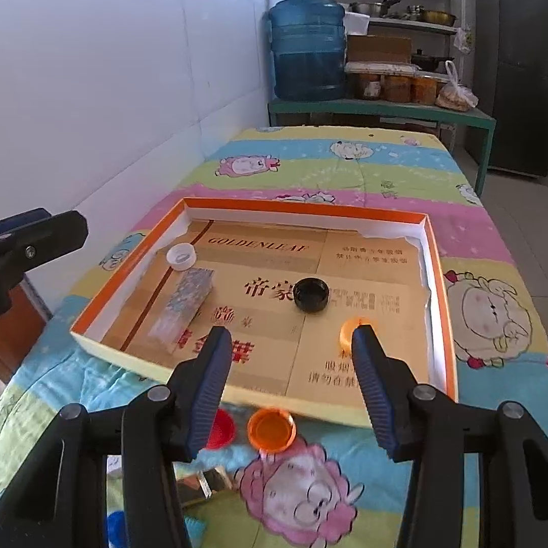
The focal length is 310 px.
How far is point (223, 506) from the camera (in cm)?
13.9
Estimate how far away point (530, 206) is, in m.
1.42
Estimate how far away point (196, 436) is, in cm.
6.8
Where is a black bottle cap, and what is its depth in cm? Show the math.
Location: (310, 290)
Edges: (293, 295), (328, 295)
Apparent span = 328 - 293 = 35 px
Actual span ≈ 3.0 cm
Distance from the camera = focal length × actual span / apparent span = 310 × 3.0 / 35 = 26.6 cm
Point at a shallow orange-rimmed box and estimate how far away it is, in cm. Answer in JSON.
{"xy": [391, 224], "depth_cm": 33.6}
